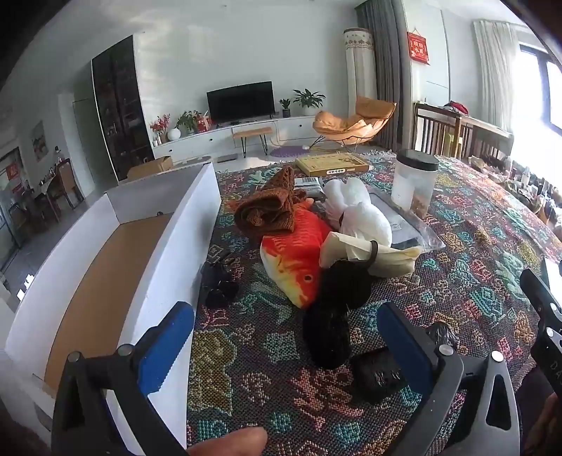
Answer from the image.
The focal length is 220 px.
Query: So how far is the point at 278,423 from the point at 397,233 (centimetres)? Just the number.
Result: 31
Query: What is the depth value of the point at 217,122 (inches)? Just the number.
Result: 99
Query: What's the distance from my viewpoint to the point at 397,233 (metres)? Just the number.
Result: 0.31
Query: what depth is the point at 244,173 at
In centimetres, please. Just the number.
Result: 61
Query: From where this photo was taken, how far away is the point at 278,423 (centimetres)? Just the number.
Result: 14
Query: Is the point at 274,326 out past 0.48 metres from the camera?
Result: no
